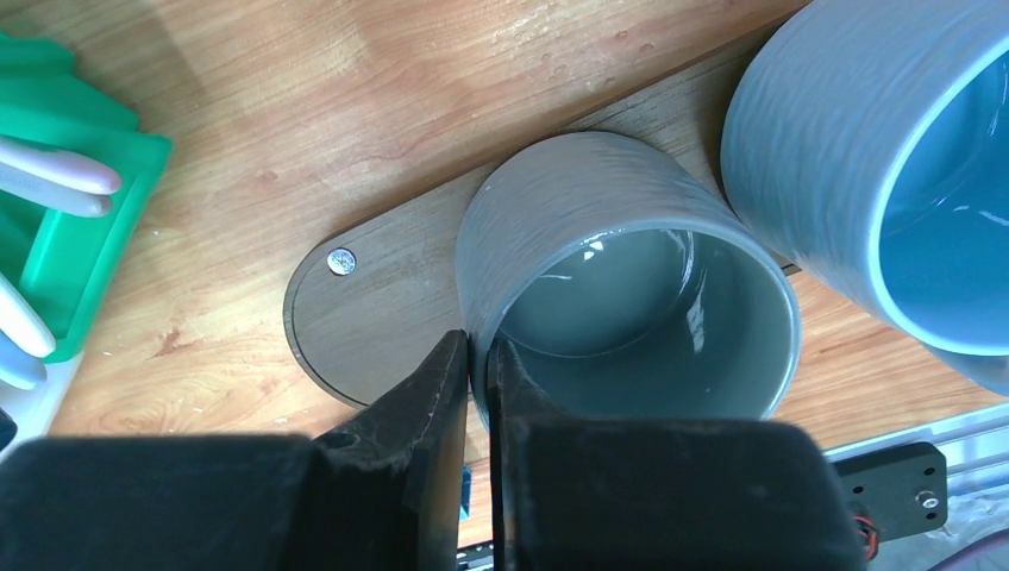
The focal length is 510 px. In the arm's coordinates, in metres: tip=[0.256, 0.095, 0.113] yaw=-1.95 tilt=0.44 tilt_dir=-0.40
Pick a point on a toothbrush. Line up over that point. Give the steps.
Toothbrush: pixel (61, 167)
Spot straight below the gripper: (486, 231)
Gap right in the image ≈ -0.134 m
Gap up in the image ≈ 0.045 m
Image right, in the arm's axes = (cos(yaw), sin(yaw)) = (cos(-1.95), sin(-1.95)) = (-0.370, -0.929)
Image up, in the arm's axes = (-sin(yaw), cos(yaw)) = (0.929, -0.370)
Move = gap right × image right + gap up × image up = -0.134 × (-0.370, -0.929) + 0.045 × (0.929, -0.370) = (0.091, 0.108) m
New position = tip + move = (0.256, 0.095) + (0.091, 0.108) = (0.347, 0.203) m
Distance to move = √(0.091² + 0.108²) = 0.141 m
Lined up before the move (within 0.02 m)? 0.141 ≥ 0.02, so no
